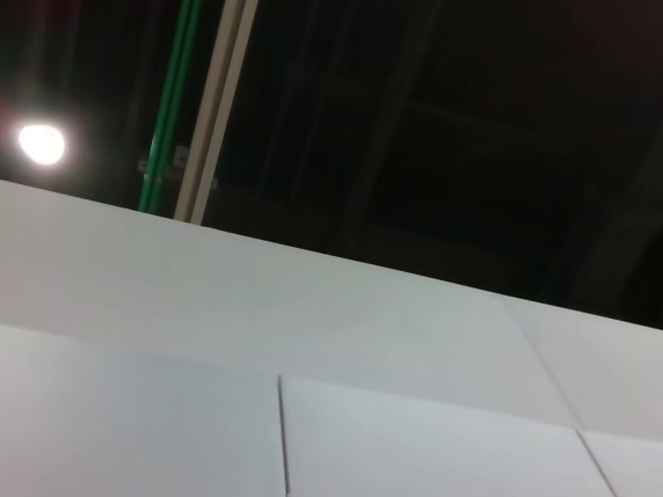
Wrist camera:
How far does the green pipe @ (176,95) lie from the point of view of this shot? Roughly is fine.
2.2 m

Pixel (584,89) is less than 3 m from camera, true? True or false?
true

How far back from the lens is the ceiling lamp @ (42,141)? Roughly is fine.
2.3 m

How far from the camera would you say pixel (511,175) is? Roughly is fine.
2.5 m

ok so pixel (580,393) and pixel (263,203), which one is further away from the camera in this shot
pixel (263,203)

